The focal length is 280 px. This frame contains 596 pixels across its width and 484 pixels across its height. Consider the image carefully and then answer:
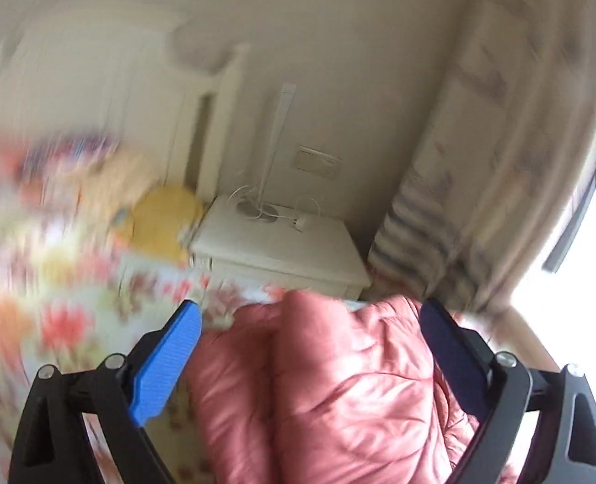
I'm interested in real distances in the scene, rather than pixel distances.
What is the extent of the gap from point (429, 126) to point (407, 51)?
339 millimetres

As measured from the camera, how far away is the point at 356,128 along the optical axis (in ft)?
3.167

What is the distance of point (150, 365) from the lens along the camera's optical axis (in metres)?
0.071

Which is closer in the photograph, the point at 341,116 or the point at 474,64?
the point at 474,64

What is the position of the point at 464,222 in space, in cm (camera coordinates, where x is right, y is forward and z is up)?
(44.0, 65.8, 4.8)

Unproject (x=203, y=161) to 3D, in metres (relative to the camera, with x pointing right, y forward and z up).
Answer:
(-0.340, 0.942, 0.284)

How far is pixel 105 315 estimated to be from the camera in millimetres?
281

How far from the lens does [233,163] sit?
3.261 feet

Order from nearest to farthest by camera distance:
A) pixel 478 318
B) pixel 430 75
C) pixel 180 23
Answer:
pixel 478 318 → pixel 180 23 → pixel 430 75

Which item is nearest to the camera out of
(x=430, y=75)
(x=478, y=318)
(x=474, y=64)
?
(x=478, y=318)

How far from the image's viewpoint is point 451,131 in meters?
0.713

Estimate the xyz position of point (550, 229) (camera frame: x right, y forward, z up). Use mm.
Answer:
(509, 403, 15)

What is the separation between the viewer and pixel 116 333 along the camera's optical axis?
0.269 metres

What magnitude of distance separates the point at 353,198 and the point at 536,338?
2.757ft

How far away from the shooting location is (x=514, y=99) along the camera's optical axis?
0.509 metres

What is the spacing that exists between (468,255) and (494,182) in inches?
8.09

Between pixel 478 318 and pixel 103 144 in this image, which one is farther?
pixel 103 144

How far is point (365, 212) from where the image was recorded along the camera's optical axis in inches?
44.29

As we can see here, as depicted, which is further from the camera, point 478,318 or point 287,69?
point 287,69

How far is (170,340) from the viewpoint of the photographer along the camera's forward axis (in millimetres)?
87

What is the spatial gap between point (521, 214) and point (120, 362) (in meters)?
0.671

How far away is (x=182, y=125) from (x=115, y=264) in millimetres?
702

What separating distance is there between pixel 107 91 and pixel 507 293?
1.397 m
